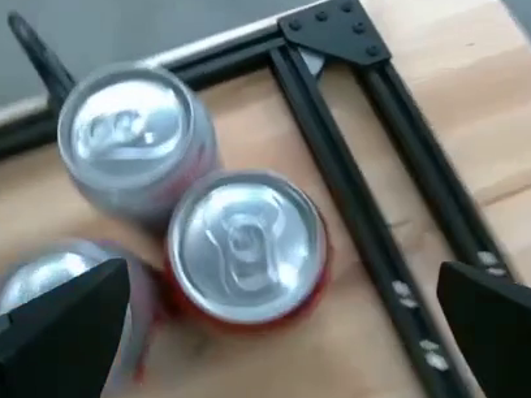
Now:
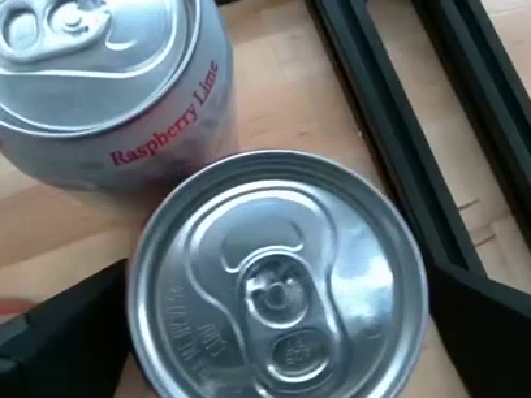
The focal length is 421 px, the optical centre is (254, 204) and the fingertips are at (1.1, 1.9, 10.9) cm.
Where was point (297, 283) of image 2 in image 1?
[256, 238]
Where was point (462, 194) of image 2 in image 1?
[397, 214]
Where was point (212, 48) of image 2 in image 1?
[200, 132]
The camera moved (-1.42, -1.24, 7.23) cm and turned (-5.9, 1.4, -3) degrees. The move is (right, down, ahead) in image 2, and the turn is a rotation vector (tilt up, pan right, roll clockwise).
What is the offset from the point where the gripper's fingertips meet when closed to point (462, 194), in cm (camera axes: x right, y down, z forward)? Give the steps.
Same point in image 1: (397, 214)
Lens distortion: small
Without the rotation = (397, 214) rotated by (5.9, -1.4, 3) degrees = (386, 178)
Shift in x = 386 - 462 = -76 px
Pixels from centre = 386 - 254 = 132 px
Depth = (focal length × move right - pixels from centre × move ahead) / shift = (421 × (-1.42) - 132 × 7.23) / (-76) = (-597.82 - 954.36) / (-76) = -1552.18 / (-76) = 20.4 cm
Right of the camera = (x - centre x) × depth / focal length = (462 - 254) × 20.4 / 421 = 10.1 cm
Down from the camera = (y - centre y) × depth / focal length = (194 - 204) × 20.4 / 421 = -0.5 cm
From the fingertips = (right, down, depth) - fingertips = (10.1, -0.5, 20.4) - (1.1, 1.9, 10.9) = (9.0, -2.4, 9.5) cm
Between the fingers? no
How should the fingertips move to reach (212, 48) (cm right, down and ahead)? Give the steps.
Same point in image 1: (200, 132)
Lens distortion: small
Without the rotation = (200, 132) rotated by (5.9, -1.4, 3) degrees = (193, 83)
Shift in y = 83 - 48 = 35 px
Pixels from centre = 83 - 204 = -121 px
Depth = (focal length × move down - pixels from centre × move ahead) / shift = (421 × (-1.24) - (-121) × 7.23) / 35 = (-522.04 - (-874.83)) / 35 = 352.79 / 35 = 10.1 cm
Right of the camera = (x - centre x) × depth / focal length = (212 - 254) × 10.1 / 421 = -1.0 cm
Down from the camera = (y - centre y) × depth / focal length = (48 - 204) × 10.1 / 421 = -3.7 cm
From the fingertips = (right, down, depth) - fingertips = (-1.0, -3.7, 10.1) - (1.1, 1.9, 10.9) = (-2.1, -5.6, -0.8) cm
Between the fingers? no
